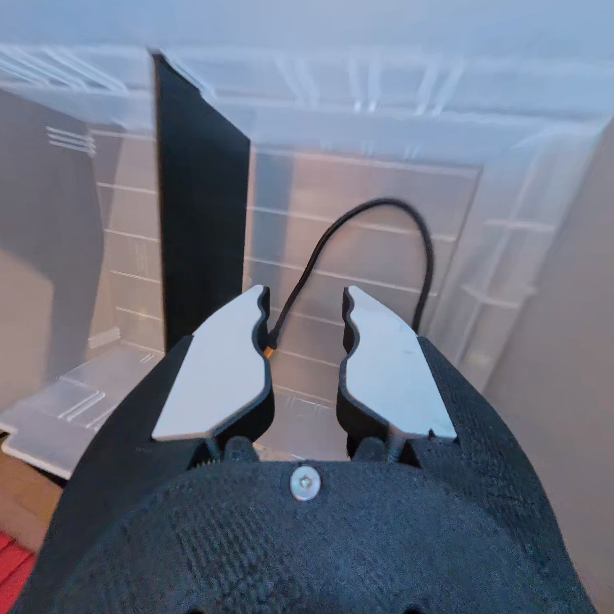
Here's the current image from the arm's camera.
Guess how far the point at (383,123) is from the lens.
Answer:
~11.2 cm
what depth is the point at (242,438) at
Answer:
~6.0 cm
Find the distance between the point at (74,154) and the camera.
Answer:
~18.2 cm
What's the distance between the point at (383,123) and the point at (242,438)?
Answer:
~13.2 cm
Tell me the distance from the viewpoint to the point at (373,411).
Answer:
~6.7 cm
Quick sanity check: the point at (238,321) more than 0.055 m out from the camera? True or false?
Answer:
true
